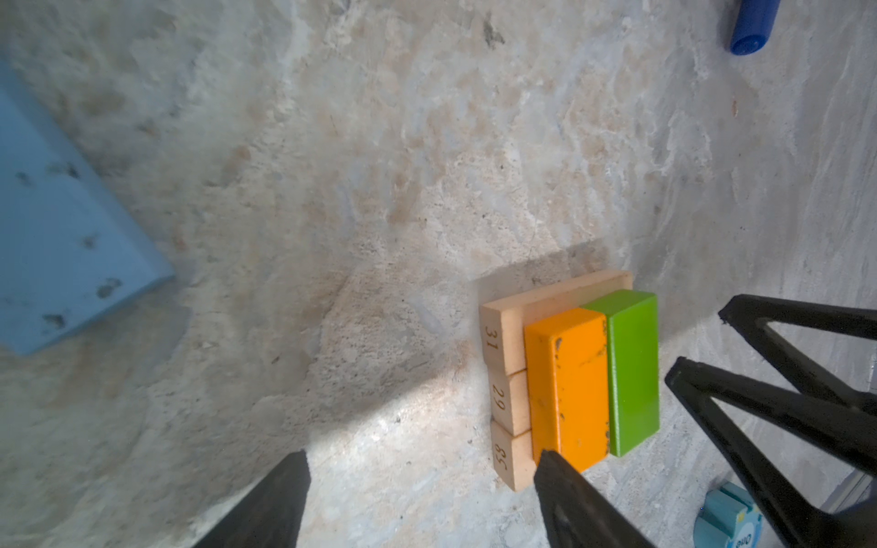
Question: To be at the green bar located at (633,365), must the blue block located at (62,227) go farther from the camera or closer to it?
Answer: Farther

Question: Which vertical direction in the frame gets the blue block located at (62,227) over to the orange bar located at (567,385)?
Answer: Down

Question: The camera is staying still. Which way should the green bar located at (633,365) move so it's centred from side to side in the photo?
Answer: Left

Question: To be at the orange bar located at (567,385), must the blue block located at (62,227) go farther from the camera or closer to it?
Answer: Farther

